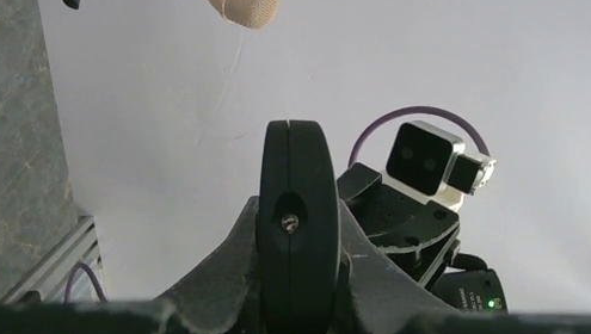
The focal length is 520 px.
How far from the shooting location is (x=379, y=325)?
0.211 feet

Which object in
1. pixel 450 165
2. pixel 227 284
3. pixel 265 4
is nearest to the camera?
pixel 227 284

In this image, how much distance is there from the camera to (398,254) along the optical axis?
280mm

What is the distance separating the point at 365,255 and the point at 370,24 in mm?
697

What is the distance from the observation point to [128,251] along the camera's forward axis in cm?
84.7

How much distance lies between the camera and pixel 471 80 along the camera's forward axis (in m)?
0.777

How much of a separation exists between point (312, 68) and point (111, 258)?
17.58 inches

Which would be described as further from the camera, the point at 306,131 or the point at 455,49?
the point at 455,49

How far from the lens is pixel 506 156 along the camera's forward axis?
813mm

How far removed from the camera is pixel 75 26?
739 millimetres

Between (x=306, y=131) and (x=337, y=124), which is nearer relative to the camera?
(x=306, y=131)

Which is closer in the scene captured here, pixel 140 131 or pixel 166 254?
pixel 140 131

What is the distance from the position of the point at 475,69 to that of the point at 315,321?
2.482ft

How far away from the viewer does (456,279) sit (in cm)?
36.6

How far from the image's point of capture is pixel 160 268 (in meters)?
0.858

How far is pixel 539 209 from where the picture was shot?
0.839 metres

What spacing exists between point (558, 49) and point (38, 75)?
752 millimetres

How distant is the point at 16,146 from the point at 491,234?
0.714 m

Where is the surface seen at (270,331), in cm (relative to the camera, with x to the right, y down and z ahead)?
(-0.4, 2.9, 9.3)

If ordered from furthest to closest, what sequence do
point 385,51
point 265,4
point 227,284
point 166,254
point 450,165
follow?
point 166,254 → point 385,51 → point 265,4 → point 450,165 → point 227,284

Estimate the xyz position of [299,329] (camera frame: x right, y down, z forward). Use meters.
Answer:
(0.001, 0.028, 0.091)

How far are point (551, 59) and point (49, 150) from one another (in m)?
0.745

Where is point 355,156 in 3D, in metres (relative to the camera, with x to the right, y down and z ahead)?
(0.092, -0.016, 0.786)
